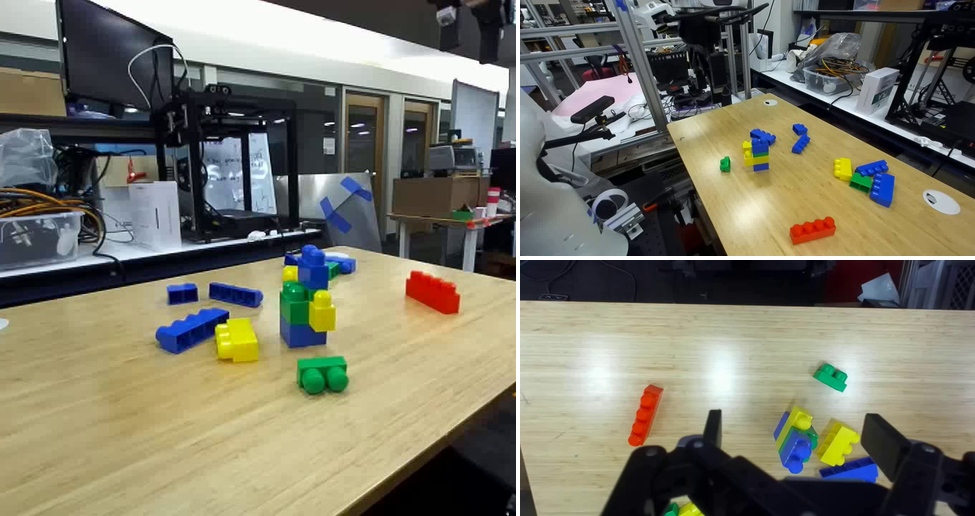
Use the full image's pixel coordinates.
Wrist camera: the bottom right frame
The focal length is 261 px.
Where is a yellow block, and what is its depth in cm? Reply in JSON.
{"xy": [839, 443], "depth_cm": 58.0}
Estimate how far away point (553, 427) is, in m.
0.588
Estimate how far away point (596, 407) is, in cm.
57.6
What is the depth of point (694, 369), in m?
0.556
